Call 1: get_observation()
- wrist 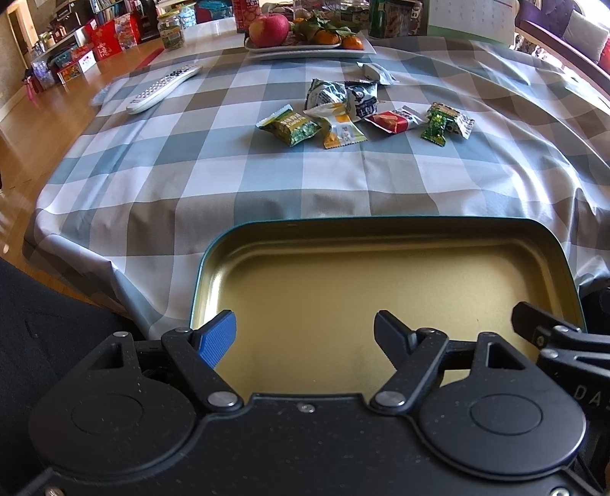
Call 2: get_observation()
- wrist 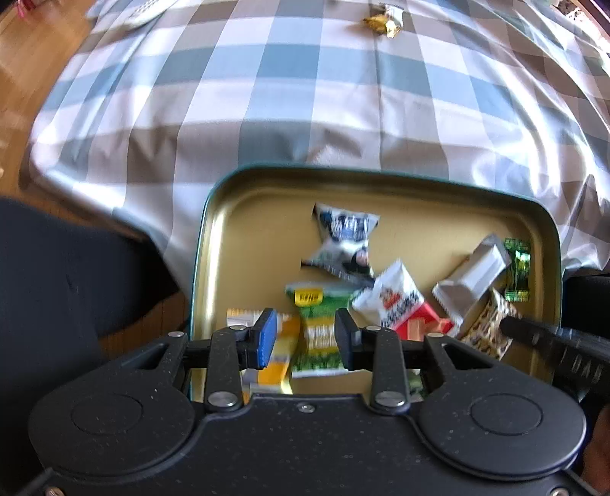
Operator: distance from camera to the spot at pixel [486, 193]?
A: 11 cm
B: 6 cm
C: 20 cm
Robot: C
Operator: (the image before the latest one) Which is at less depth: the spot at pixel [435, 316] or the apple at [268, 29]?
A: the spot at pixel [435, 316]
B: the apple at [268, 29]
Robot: A
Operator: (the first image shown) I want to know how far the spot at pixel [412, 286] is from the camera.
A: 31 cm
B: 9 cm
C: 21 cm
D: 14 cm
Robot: C
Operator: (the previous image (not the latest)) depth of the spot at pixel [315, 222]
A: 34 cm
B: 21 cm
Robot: B
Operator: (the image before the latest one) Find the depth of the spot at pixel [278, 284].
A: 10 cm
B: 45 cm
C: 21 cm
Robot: C
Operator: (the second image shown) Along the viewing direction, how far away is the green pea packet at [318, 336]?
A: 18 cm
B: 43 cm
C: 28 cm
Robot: A
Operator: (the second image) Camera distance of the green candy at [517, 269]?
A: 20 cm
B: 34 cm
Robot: A
